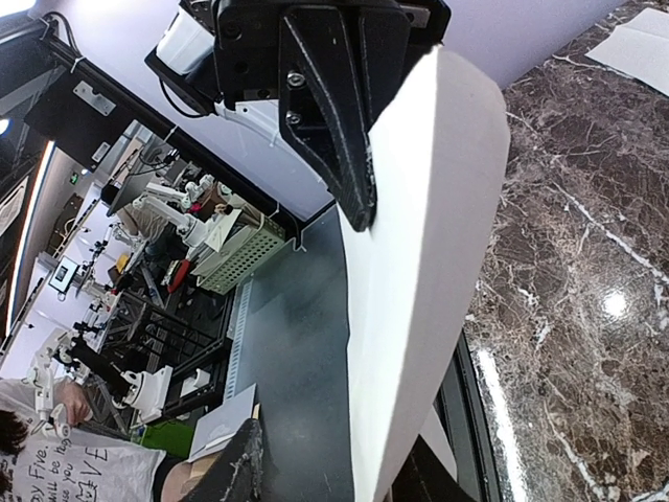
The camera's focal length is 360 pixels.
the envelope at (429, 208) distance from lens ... 2.3 in.
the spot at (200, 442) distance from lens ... 24.0 in.
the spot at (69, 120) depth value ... 25.2 in.
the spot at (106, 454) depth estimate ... 27.4 in.
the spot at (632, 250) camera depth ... 10.3 in.
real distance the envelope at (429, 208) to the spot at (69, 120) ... 34.9 in.
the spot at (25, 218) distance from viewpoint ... 151.7 in.
